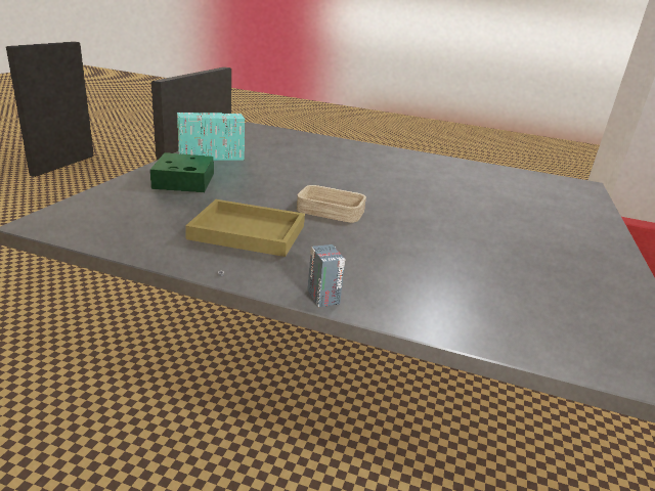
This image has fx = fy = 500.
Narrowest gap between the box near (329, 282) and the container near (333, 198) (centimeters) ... 27.1
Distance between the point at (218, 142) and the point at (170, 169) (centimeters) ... 23.2
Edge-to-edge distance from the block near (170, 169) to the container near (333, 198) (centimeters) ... 21.4
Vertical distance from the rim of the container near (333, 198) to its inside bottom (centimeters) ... 2.7
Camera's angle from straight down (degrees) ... 63
